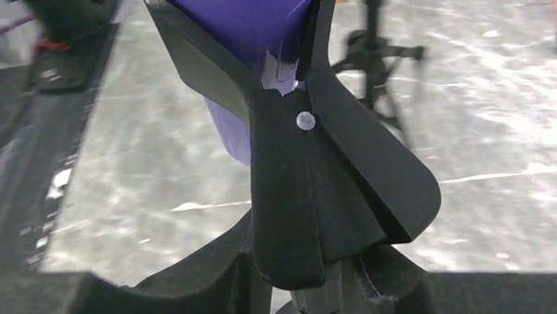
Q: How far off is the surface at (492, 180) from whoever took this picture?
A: 314 millimetres
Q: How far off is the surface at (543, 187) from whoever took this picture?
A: 303 millimetres
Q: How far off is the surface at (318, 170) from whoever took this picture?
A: 88 millimetres
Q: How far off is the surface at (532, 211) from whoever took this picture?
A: 293 millimetres
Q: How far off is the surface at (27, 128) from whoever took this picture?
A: 430 millimetres
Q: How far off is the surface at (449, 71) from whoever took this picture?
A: 391 millimetres
